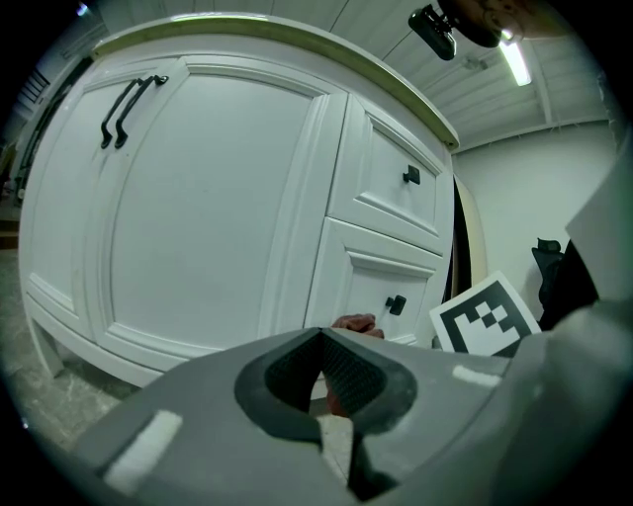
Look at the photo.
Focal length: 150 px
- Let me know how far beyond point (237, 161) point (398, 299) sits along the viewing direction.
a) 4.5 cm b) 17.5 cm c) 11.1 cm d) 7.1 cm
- d) 7.1 cm
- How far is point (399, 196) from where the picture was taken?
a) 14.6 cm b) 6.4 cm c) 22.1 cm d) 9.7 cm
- c) 22.1 cm
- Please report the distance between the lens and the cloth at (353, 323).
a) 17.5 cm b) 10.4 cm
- a) 17.5 cm
